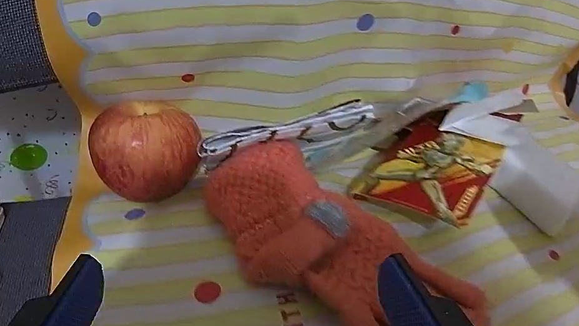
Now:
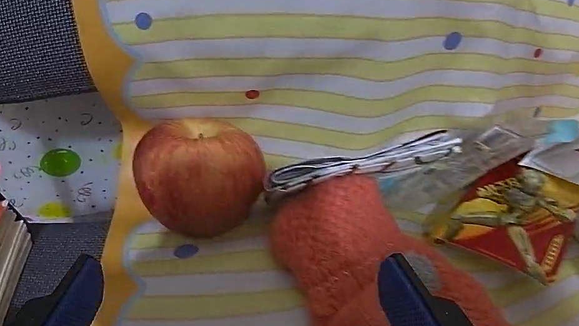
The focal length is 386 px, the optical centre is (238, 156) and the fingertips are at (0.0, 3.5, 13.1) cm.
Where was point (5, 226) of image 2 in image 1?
out of view
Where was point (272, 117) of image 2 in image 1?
[205, 97]
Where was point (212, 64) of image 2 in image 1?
[151, 52]
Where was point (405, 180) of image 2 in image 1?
[324, 144]
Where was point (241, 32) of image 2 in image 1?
[174, 24]
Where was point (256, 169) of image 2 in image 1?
[192, 140]
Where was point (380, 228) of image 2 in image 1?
[300, 184]
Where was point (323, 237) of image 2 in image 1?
[248, 192]
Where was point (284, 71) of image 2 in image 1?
[213, 55]
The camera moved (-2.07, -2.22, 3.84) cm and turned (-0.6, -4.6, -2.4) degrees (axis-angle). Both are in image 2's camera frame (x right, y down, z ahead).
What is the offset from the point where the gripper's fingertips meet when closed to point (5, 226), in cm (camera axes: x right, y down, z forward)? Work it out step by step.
Same point in image 1: out of view, so can't triangulate
Depth: about 20.6 cm
Right of the camera: about -14.5 cm
Down from the camera: about 4.4 cm
Offset = (right, down, depth) - fingertips = (-14.5, 4.4, 20.6) - (0.0, 3.5, 13.1) = (-14.5, 0.9, 7.5) cm
Would the fingertips close on that exact spot? no
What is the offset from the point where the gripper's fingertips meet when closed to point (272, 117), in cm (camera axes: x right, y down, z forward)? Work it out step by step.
Same point in image 1: (205, 97)
Lens distortion: small
Without the rotation = (205, 97) rotated by (0.6, 4.6, 2.4) degrees = (239, 92)
Parallax in x = 239 - 272 = -33 px
Pixels from centre = 239 - 238 = 1 px
Depth = (focal length * move right - pixels from centre * move ahead) / parallax = (386 * (-2.07) - 1 * 3.84) / (-33) = (-799.02 - 3.84) / (-33) = -802.86 / (-33) = 24.3 cm
Right of the camera = (x - centre x) * depth / focal length = (272 - 238) * 24.3 / 386 = 2.1 cm
Down from the camera = (y - centre y) * depth / focal length = (117 - 156) * 24.3 / 386 = -2.5 cm
Offset = (right, down, depth) - fingertips = (2.1, -2.5, 24.3) - (0.0, 3.5, 13.1) = (2.1, -6.0, 11.2) cm
Would the fingertips close on that exact spot? no
